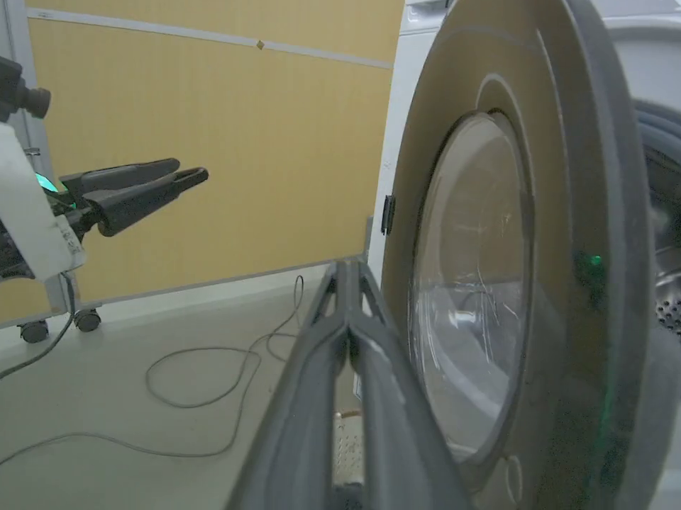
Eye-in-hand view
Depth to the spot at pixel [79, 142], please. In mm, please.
Approximately 810 mm.
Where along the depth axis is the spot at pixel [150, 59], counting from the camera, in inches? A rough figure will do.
About 32 in.
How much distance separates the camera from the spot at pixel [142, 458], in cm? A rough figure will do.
Depth: 65 cm.
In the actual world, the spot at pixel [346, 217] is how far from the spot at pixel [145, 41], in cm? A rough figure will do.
Around 81 cm.
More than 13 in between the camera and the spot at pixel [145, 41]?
yes
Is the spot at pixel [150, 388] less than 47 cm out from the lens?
no
